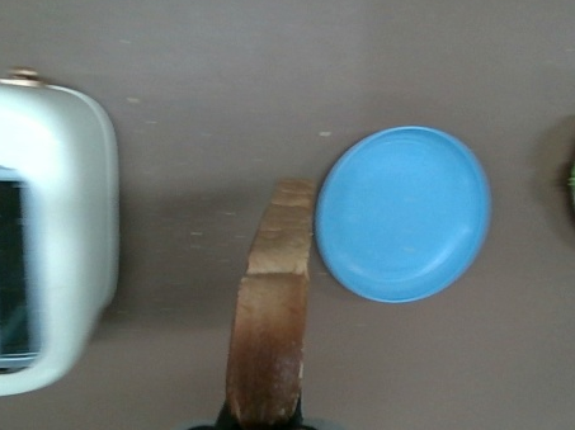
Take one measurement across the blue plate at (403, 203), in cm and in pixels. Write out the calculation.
Physical size: about 19.7 cm
Edge pixels: (402, 127), (402, 301)
Size in the image = 301 - 127 = 174 px
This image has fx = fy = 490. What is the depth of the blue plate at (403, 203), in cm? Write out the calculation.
Depth = focal length * physical size / size in the image = 490 * 19.7 / 174 = 55.5 cm
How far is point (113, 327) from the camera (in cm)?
52.3
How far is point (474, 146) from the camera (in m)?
0.565
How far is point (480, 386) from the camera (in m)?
0.640
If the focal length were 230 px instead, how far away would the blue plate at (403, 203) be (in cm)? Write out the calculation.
Depth = focal length * physical size / size in the image = 230 * 19.7 / 174 = 26.0 cm
